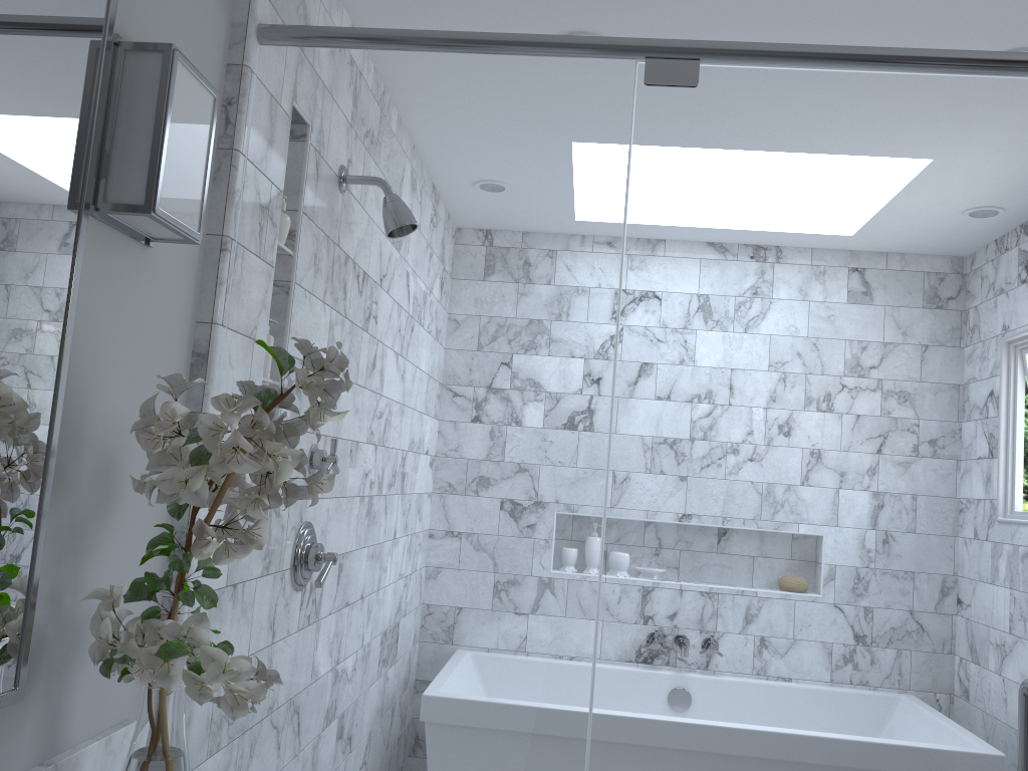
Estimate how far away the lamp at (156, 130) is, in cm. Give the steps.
Endpoints: (173, 44), (146, 240)
Real span ≈ 29.8 cm
Span in pixels = √((173 - 146)² + (240 - 44)²) = 198 px
Focal length ≈ 890 px
Depth = focal length · real span / span in pixels = 890 · 29.8 / 198 = 133.9 cm
